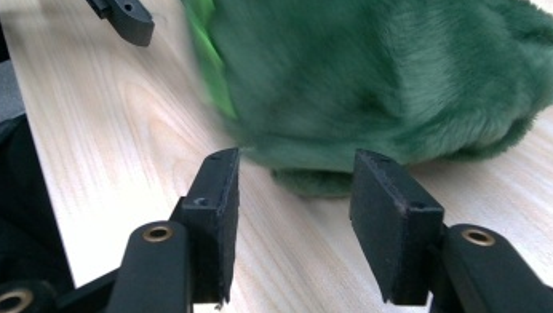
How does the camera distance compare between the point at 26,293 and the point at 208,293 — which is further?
the point at 208,293

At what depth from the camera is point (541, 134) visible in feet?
0.569

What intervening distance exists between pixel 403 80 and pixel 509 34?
4.1 cm

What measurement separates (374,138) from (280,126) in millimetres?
40

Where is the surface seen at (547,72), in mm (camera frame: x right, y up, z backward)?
(99, 31, -130)

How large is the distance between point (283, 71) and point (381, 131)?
0.047m

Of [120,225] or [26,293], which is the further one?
[120,225]

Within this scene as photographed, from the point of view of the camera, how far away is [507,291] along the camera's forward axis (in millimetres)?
57

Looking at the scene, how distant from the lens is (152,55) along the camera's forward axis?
0.244 meters

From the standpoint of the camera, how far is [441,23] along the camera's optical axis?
13.5 centimetres

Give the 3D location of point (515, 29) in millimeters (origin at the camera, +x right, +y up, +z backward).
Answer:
(90, 48, -133)

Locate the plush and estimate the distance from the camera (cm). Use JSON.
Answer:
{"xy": [389, 63], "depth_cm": 13.7}

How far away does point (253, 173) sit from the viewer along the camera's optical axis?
180 mm

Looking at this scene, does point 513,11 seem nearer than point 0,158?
Yes

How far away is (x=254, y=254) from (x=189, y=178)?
56 mm

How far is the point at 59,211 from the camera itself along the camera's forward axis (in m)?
0.181

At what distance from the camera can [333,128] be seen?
0.150m

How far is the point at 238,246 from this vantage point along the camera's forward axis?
16.0 centimetres
